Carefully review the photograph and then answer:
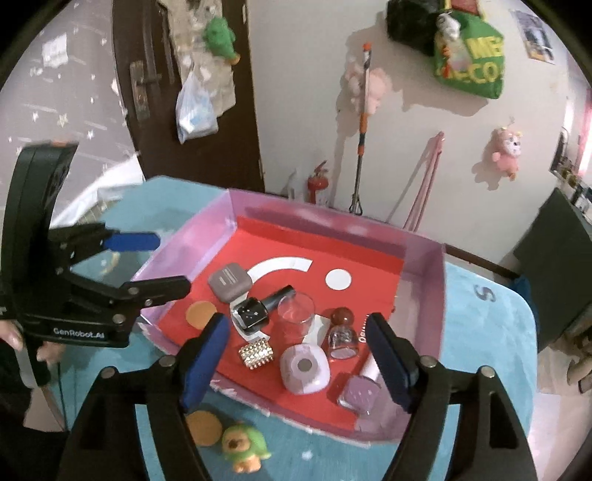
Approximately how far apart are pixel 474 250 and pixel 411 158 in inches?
28.39

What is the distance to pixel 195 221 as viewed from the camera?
0.924ft

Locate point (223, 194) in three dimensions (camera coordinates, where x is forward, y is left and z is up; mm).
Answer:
(316, 108, 93)

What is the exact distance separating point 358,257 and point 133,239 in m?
0.261

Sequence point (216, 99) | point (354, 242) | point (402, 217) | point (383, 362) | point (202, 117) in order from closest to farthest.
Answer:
1. point (383, 362)
2. point (354, 242)
3. point (202, 117)
4. point (216, 99)
5. point (402, 217)

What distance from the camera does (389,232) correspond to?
0.256 m

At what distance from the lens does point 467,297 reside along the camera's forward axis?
25.1cm

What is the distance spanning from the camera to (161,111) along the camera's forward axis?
65.7 centimetres

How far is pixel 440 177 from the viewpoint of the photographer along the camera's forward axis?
956 millimetres

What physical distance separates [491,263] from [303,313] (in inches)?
59.80

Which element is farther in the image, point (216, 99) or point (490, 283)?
point (216, 99)

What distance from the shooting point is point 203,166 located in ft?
3.329

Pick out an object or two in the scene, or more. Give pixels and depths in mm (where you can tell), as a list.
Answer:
- brown-capped bottle (342,333): 207 mm
- lilac case (304,368): 190 mm
- glass cup (296,315)
- green toy (246,446): 135 mm
- orange disc (202,426): 156 mm
- grey case (229,281): 268 mm

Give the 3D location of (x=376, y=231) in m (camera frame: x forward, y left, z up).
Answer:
(0.264, -0.097, 0.031)

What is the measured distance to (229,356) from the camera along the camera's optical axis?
0.722ft

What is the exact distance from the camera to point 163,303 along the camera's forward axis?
5.29 inches

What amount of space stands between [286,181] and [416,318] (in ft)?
4.552

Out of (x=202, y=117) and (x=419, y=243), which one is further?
(x=202, y=117)
